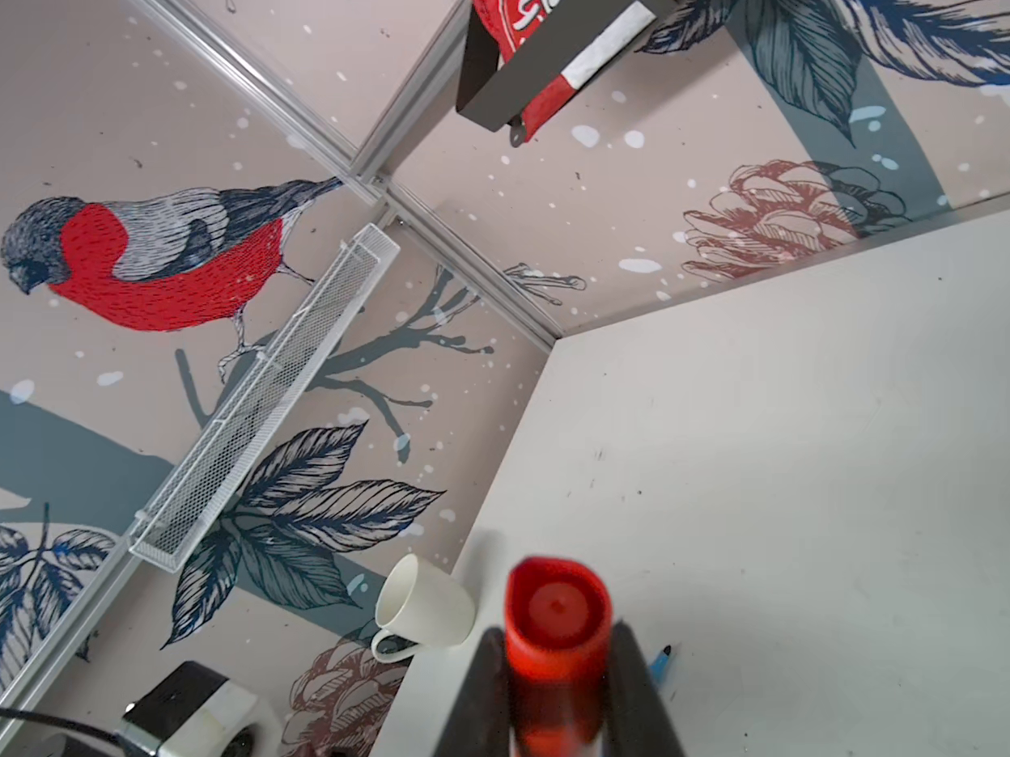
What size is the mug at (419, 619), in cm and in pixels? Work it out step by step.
Physical span ≈ 12.3 cm
Opposite edges: (393, 662), (447, 574)
Span in the image = √((447 − 393)² + (662 − 574)²) = 103 px
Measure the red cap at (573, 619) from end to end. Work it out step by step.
Physical span ≈ 1.4 cm
Opposite edges: (505, 619), (611, 619)
Span in the image = 611 − 505 = 106 px
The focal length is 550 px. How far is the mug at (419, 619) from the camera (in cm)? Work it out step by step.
Distance from the camera = focal length × physical span / span in the image = 550 × 12.3 / 103 = 65.7 cm
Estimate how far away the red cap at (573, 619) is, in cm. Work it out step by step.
Distance from the camera = focal length × physical span / span in the image = 550 × 1.4 / 106 = 7.3 cm
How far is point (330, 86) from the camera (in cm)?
75.0
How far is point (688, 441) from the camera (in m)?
0.583
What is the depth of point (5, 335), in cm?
60.3
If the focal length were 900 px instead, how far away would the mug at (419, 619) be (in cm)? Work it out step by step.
Distance from the camera = focal length × physical span / span in the image = 900 × 12.3 / 103 = 107.5 cm
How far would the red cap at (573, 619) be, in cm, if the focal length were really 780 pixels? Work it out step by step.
Distance from the camera = focal length × physical span / span in the image = 780 × 1.4 / 106 = 10.3 cm
